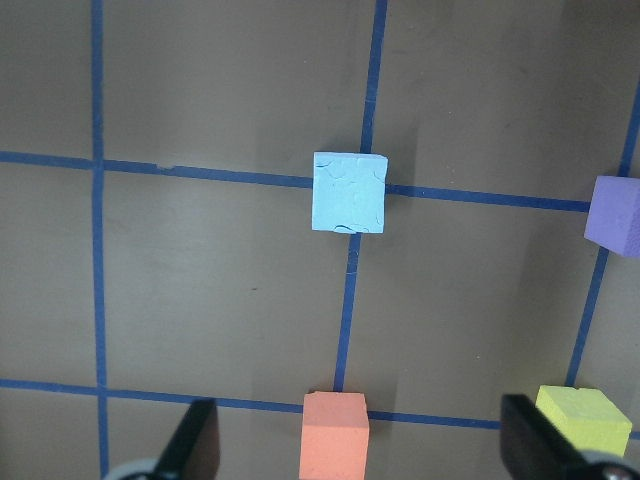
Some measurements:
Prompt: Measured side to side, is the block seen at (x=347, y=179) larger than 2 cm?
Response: Yes.

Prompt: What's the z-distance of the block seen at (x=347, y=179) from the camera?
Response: 36.8 cm.

